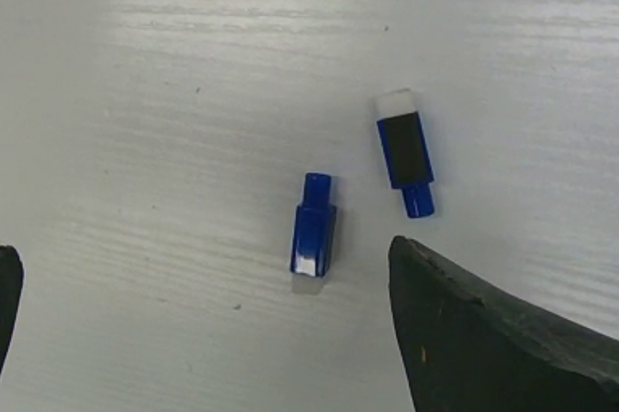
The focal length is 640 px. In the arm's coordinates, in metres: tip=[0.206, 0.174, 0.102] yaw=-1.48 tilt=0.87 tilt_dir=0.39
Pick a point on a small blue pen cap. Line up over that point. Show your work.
Small blue pen cap: at (315, 215)
Spot straight below the gripper: (287, 218)
Gap right in the image ~ 0.012 m
Gap up in the image ~ 0.002 m
Image right, in the arm's axes = (cos(yaw), sin(yaw)) = (cos(-1.48), sin(-1.48)) = (0.091, -0.996)
Image up, in the arm's axes = (-sin(yaw), cos(yaw)) = (0.996, 0.091)
Move = gap right * image right + gap up * image up = 0.012 * (0.091, -0.996) + 0.002 * (0.996, 0.091) = (0.003, -0.012) m
Target = tip + move = (0.206, 0.174) + (0.003, -0.012) = (0.209, 0.162) m
Length of the move = sqrt(0.003**2 + (-0.012)**2) = 0.012 m
Lined up before the move (within 0.02 m)? 0.012 < 0.02, so yes
